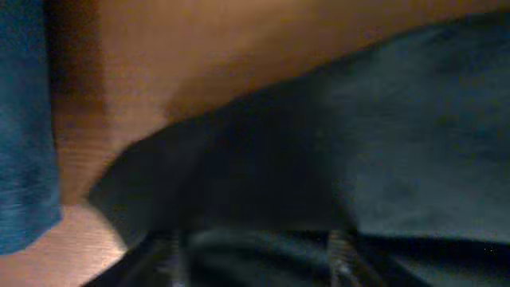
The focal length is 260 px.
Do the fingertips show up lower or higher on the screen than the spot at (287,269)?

Higher.

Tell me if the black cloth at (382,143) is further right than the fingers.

Yes.

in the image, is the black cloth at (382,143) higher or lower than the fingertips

Higher.

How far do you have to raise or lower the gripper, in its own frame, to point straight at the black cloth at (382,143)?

23mm up.

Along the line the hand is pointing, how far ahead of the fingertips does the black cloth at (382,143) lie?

Roughly 29mm.

